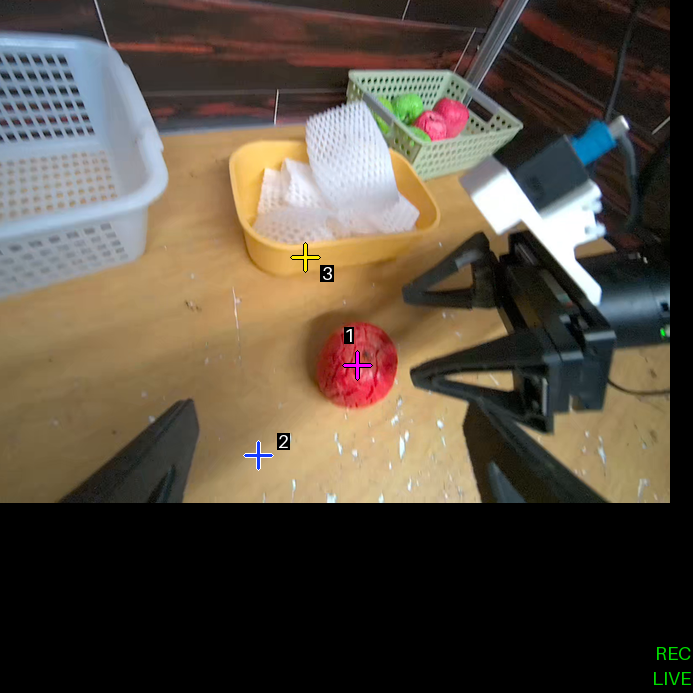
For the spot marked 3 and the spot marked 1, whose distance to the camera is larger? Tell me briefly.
the spot marked 3
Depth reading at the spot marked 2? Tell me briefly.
Roughly 22.0 cm.
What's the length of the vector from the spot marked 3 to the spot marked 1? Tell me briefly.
11.8 cm or so.
